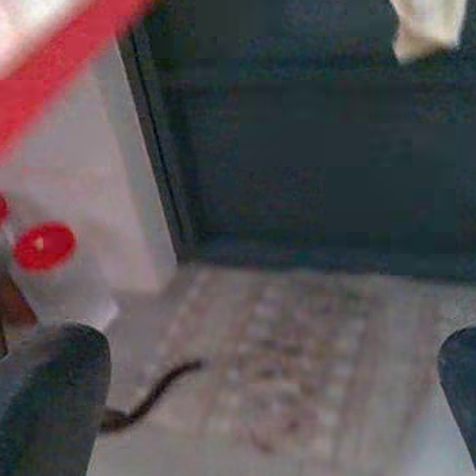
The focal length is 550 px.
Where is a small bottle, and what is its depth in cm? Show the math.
Pixel: (58, 278)
Edge pixels: (29, 302), (93, 262)
Span in pixels = √((93 − 29)² + (302 − 262)²) = 75 px
Actual span ≈ 12.7 cm
Depth = focal length × actual span / span in pixels = 550 × 12.7 / 75 = 93.1 cm
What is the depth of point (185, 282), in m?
1.044
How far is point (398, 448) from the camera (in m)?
0.797
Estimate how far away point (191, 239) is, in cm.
104.1
